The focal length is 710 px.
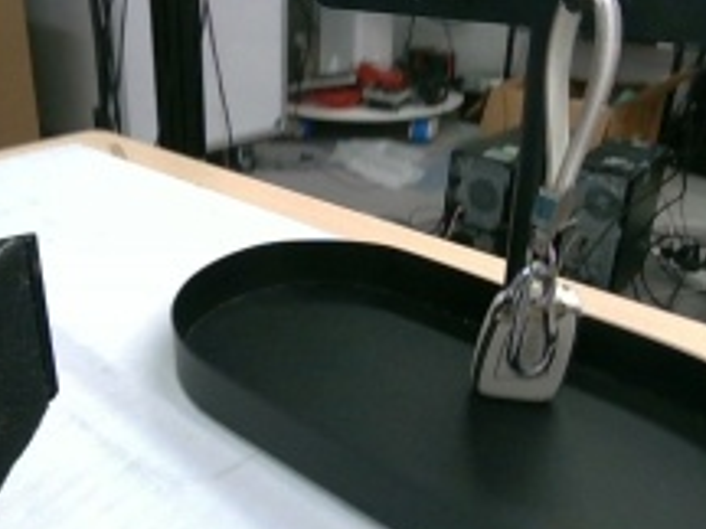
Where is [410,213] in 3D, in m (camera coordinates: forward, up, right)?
(2.362, 0.169, 0.185)

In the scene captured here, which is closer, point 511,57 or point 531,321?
point 531,321

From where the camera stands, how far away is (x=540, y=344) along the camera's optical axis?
0.323 metres

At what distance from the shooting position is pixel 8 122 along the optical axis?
77.36 inches

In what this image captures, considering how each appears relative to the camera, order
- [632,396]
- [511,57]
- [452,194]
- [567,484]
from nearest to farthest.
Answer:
1. [567,484]
2. [632,396]
3. [452,194]
4. [511,57]

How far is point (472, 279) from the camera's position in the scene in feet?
1.293

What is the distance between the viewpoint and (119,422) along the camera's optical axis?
0.315m

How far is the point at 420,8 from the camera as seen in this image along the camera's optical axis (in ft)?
1.053

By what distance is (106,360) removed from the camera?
357 mm

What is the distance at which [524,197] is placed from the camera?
334mm

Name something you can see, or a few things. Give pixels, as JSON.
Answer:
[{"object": "pale strap", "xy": [580, 86]}, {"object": "keyring", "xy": [524, 337]}]

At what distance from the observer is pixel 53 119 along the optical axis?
2.339 meters

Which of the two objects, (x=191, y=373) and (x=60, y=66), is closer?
(x=191, y=373)

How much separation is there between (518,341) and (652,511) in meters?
0.083

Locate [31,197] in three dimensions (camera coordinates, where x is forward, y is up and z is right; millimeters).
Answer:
(561, 55, -262)

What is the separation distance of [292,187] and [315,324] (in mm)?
2198

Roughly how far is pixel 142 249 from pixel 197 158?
3.743 ft

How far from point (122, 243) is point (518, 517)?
12.73 inches
